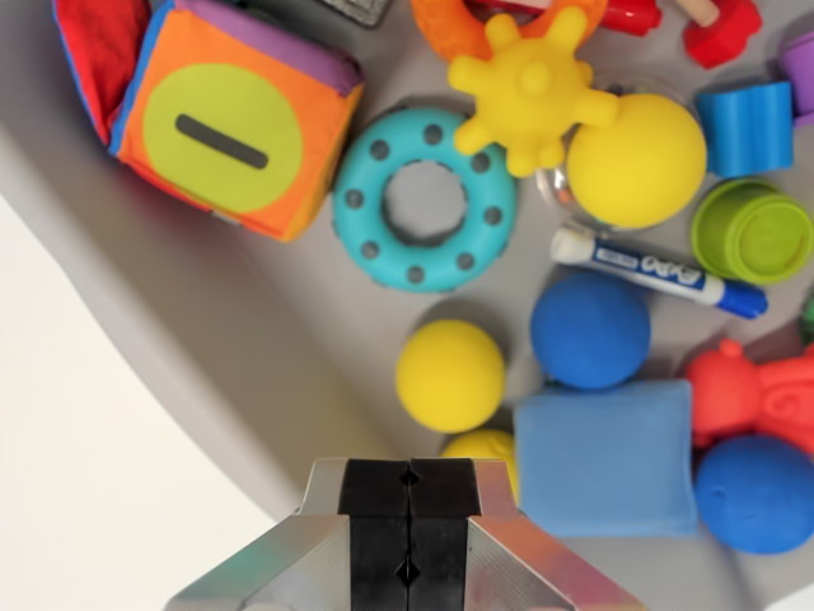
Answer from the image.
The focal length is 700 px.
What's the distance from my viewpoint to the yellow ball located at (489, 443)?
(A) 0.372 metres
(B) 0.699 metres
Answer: (A)
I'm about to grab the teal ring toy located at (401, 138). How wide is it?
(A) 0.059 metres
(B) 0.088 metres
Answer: (B)
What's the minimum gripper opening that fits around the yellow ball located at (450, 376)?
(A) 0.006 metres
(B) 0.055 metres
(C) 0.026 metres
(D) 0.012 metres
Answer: (B)
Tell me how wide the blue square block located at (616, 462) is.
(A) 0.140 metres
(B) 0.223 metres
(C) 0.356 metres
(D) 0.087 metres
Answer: (D)
